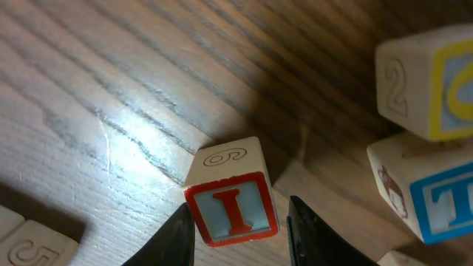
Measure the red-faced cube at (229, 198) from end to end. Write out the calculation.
Real size ~ 4.0 cm
Edge pixels: (216, 145), (240, 241)
Size in the image = sqrt((240 - 216)**2 + (241 - 145)**2) = 99 px
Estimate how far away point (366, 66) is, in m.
0.096
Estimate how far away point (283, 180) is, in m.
0.116
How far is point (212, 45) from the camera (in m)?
0.095
